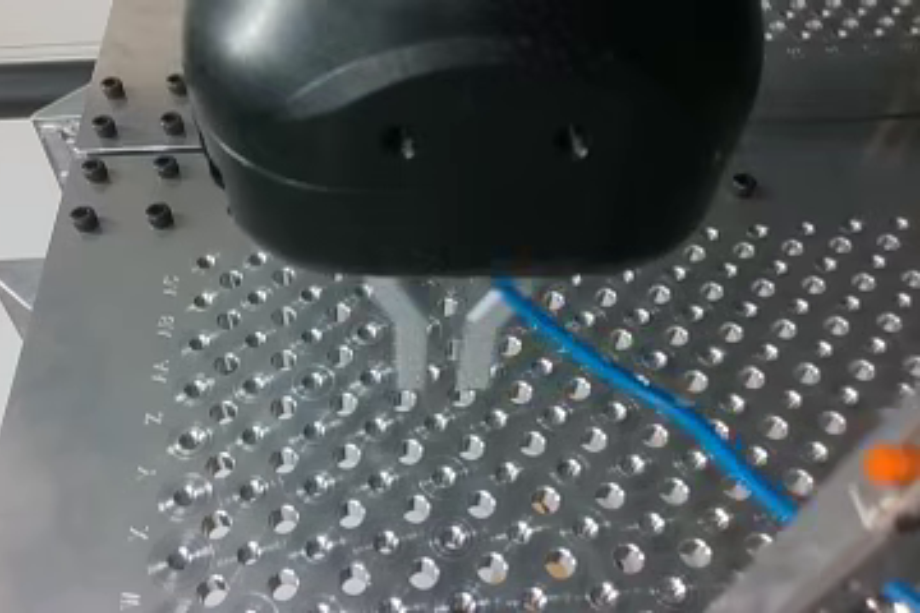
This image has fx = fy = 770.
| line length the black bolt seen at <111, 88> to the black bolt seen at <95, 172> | 6cm. |
